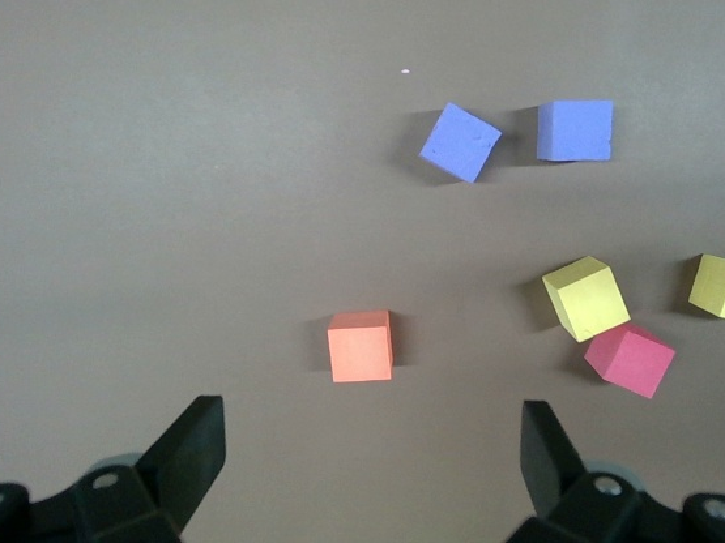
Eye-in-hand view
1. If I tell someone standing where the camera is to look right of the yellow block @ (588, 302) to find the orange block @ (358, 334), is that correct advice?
no
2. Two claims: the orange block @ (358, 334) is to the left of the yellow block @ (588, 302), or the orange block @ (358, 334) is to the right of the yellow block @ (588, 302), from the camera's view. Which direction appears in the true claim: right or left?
left
